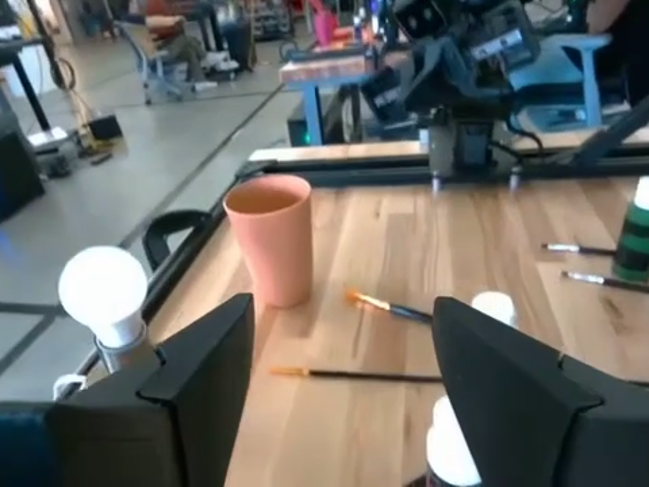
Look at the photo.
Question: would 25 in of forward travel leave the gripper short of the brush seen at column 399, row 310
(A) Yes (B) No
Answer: (B) No

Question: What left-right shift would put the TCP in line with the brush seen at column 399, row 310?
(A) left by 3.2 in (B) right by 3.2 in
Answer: (B) right by 3.2 in

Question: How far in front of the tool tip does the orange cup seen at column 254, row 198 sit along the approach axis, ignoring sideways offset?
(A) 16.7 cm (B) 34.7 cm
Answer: (B) 34.7 cm

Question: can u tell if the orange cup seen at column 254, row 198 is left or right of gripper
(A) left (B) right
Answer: (A) left

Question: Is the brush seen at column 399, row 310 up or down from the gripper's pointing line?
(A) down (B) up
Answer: (A) down

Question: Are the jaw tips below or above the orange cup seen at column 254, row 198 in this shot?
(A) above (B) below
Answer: (B) below

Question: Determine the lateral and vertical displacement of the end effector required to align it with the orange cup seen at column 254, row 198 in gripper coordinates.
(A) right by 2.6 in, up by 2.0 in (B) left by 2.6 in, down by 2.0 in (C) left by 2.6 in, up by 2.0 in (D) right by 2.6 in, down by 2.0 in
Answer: (B) left by 2.6 in, down by 2.0 in

